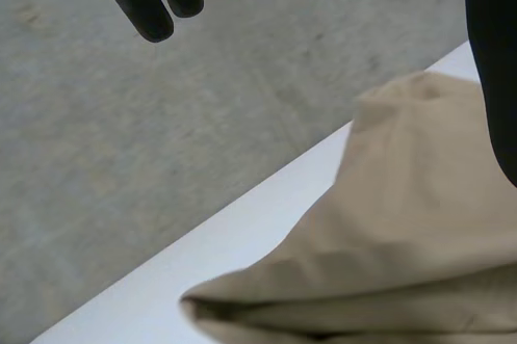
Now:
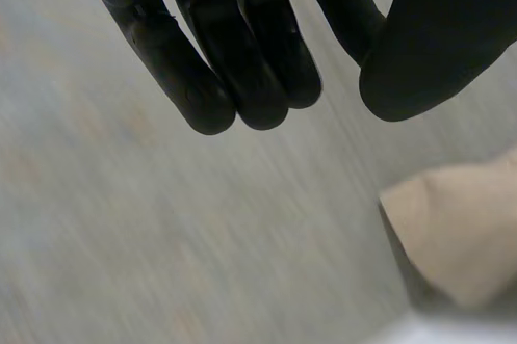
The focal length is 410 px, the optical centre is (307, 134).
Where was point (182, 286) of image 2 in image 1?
[73, 149]
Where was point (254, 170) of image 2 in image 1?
[124, 54]
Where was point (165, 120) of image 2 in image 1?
[34, 11]
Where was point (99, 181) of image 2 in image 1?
out of view
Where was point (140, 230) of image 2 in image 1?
[28, 107]
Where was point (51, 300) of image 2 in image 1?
out of view
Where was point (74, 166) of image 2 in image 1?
out of view
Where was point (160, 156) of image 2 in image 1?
[35, 44]
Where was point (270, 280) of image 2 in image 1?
[148, 140]
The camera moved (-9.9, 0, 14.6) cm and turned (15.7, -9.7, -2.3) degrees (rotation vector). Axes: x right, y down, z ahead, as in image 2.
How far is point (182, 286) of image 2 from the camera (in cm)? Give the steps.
Same point in image 1: (73, 149)
Lens distortion: small
Without the rotation = (73, 149) rotated by (-15.7, 9.7, 2.3) degrees = (147, 252)
Parallax in x = 147 - 182 = -35 px
Pixels from centre = 147 - 307 = -160 px
Depth = (focal length · move right - pixels from centre · move ahead) / parallax = (410 · (-9.9) - (-160) · 14.6) / (-35) = (-4059 - (-2336)) / (-35) = -1723 / (-35) = 49.2 cm
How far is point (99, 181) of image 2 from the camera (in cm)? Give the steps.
Same point in image 1: out of view, so can't triangulate
Depth ≈ 47.4 cm
